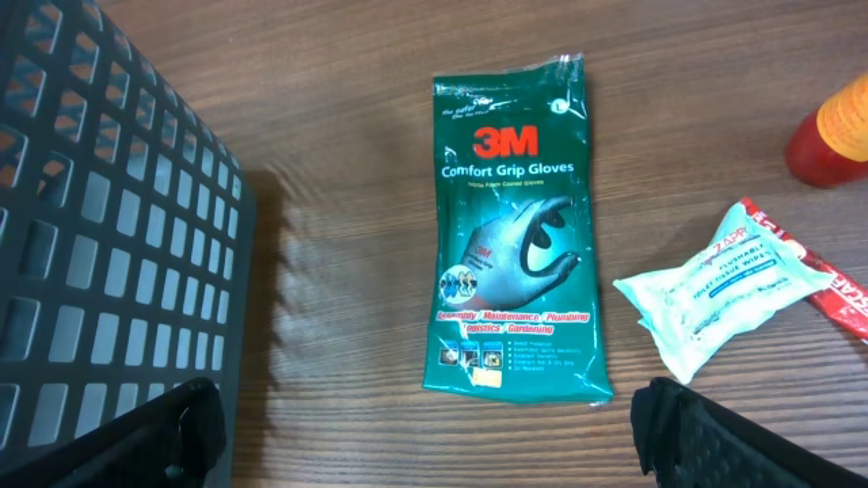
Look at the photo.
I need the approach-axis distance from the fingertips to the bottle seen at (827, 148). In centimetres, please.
23.8
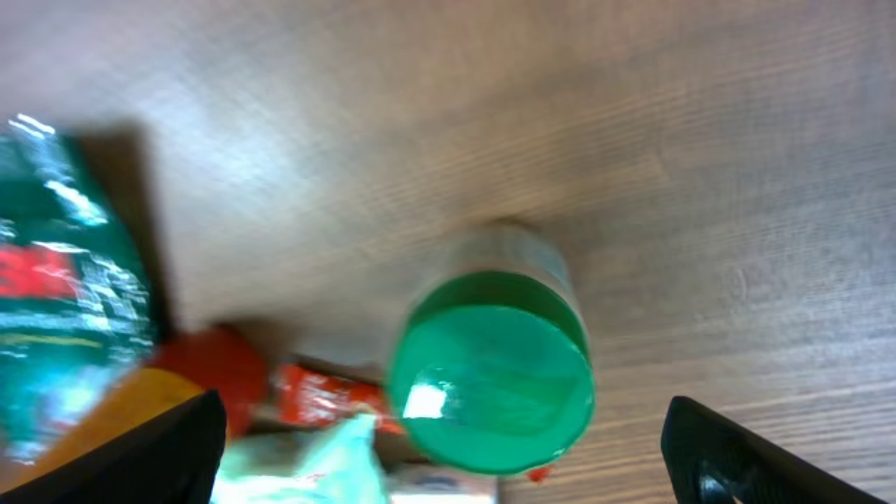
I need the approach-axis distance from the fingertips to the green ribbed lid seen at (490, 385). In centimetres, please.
3.9
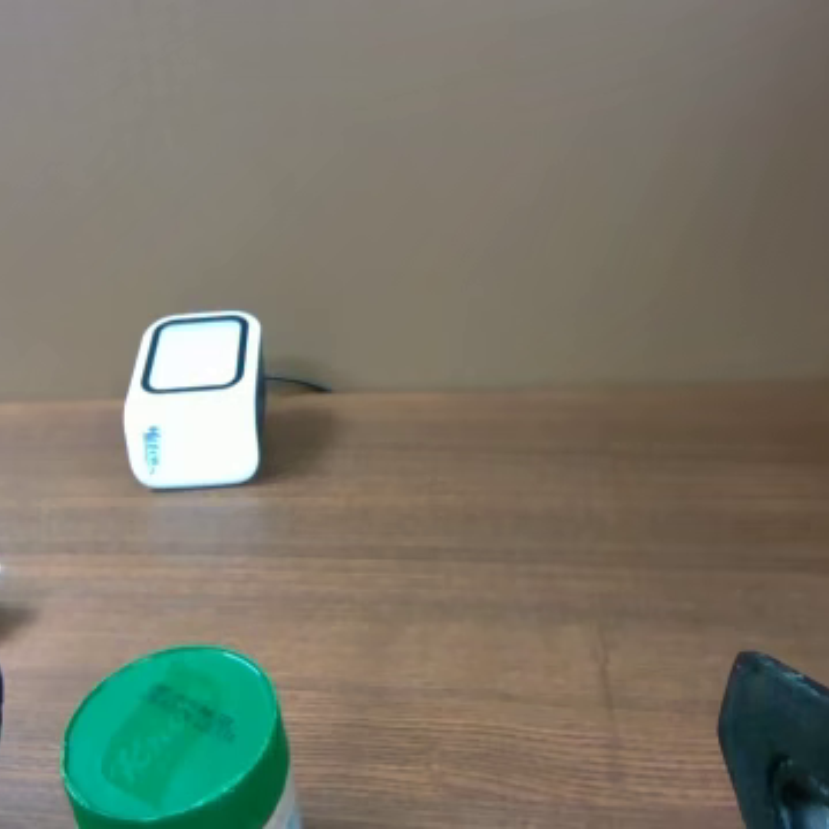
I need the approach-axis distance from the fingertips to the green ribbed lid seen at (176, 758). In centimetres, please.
8.0
